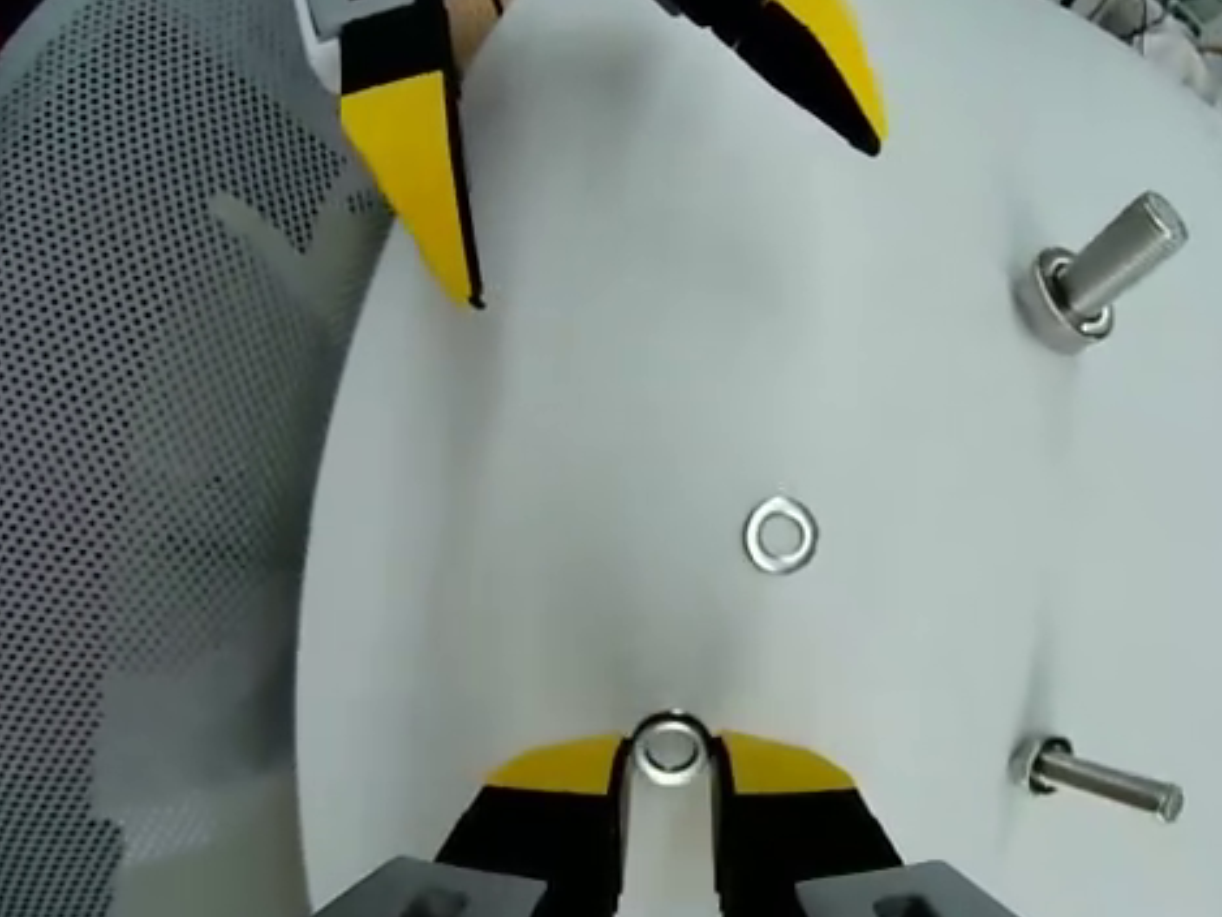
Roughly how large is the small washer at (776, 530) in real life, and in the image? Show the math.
Real span ≈ 1.9 cm
Edge pixels: (763, 504), (796, 570)
Apparent span = √((796 - 763)² + (570 - 504)²) = 74 px
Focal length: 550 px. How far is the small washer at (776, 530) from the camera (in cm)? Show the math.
Distance = focal length · real span / apparent span = 550 · 1.9 / 74 = 14.1 cm
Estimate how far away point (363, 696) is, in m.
0.130
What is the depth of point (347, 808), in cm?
12.4
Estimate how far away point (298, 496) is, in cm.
20.3
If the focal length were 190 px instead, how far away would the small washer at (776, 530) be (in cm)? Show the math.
Distance = focal length · real span / apparent span = 190 · 1.9 / 74 = 4.9 cm
